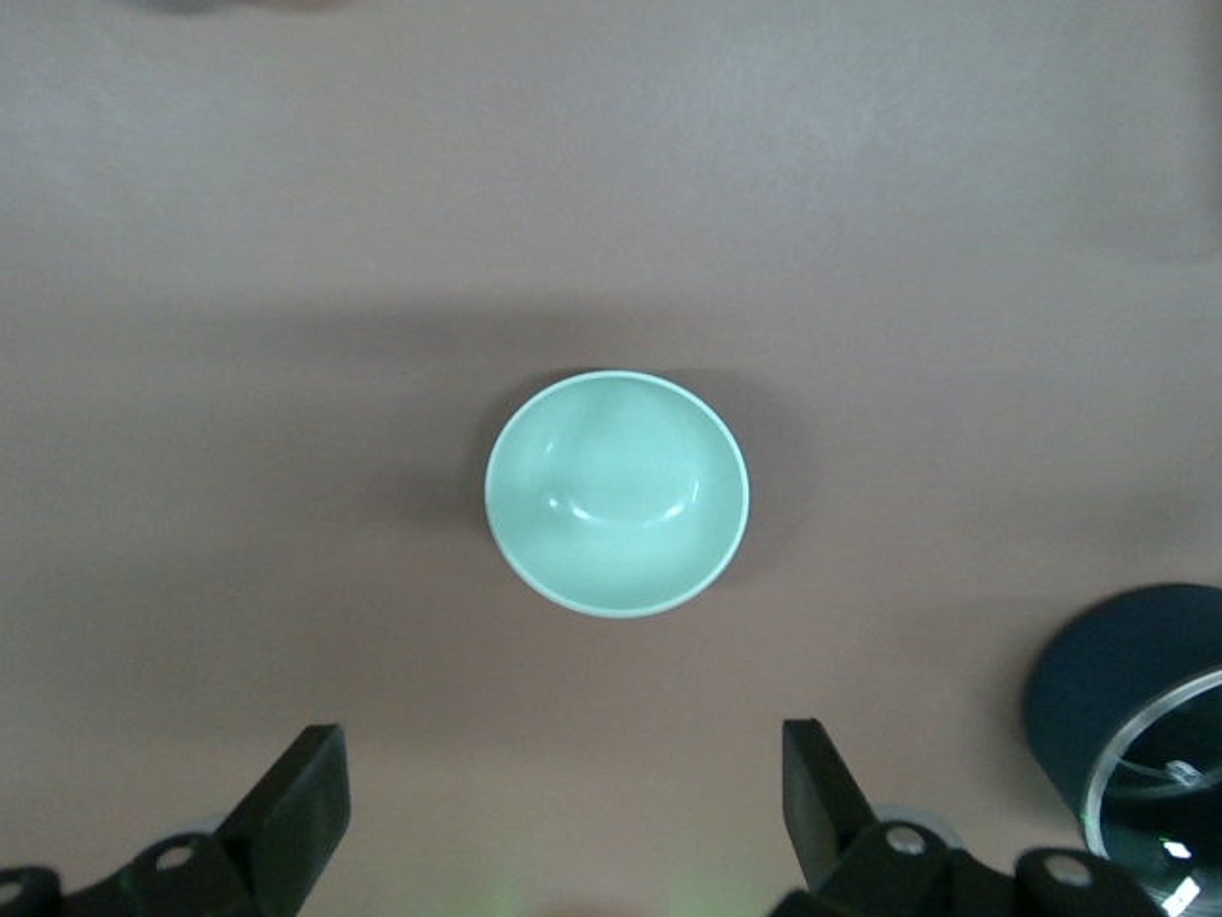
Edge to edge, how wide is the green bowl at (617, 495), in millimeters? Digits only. 138
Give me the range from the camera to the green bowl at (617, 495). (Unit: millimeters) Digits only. 424
